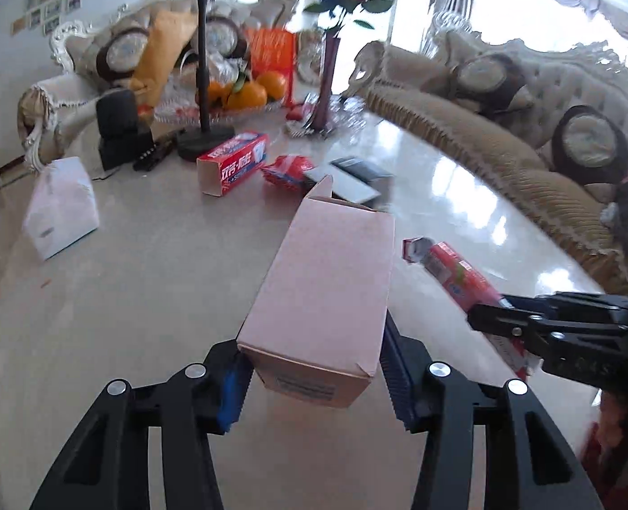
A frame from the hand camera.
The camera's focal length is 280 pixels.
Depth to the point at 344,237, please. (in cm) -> 11.1 centimetres
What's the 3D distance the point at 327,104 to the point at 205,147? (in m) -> 0.228 metres
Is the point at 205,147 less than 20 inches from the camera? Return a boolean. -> True
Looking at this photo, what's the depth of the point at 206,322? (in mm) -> 188 millimetres
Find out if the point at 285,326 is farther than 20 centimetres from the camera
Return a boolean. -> False
